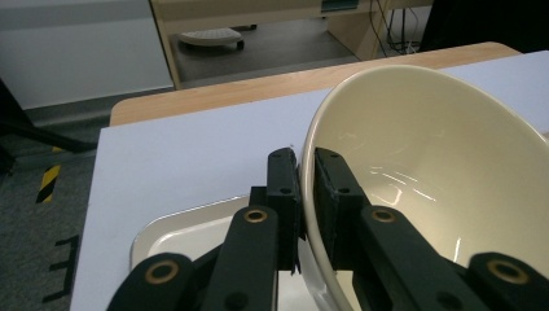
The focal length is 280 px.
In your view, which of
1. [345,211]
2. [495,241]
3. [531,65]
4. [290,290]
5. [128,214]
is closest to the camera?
[345,211]

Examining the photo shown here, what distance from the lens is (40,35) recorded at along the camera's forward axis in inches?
43.46

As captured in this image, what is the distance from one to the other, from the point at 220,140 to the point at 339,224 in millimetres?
290

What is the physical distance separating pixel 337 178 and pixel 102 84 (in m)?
1.508

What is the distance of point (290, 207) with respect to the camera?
77mm

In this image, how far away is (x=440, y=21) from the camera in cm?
131.2

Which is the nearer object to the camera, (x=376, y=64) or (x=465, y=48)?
(x=376, y=64)

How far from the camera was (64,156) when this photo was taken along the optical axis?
117.8 cm

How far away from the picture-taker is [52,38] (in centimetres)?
111.9

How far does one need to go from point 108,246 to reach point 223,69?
1.527 metres

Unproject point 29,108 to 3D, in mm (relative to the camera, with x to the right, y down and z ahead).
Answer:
(-1124, -217, 1274)

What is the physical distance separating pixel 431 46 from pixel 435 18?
0.413ft

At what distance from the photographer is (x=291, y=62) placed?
171.6 centimetres

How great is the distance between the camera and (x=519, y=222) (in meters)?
0.133

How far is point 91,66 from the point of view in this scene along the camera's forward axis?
4.055ft

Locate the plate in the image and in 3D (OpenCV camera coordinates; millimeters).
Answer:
(188,227), at (-82, 68, 266)

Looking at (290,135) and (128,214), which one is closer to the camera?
(128,214)

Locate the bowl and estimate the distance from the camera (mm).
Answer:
[440, 169], 169 mm

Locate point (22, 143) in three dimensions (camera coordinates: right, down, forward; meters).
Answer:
(-1.105, -0.054, 1.220)
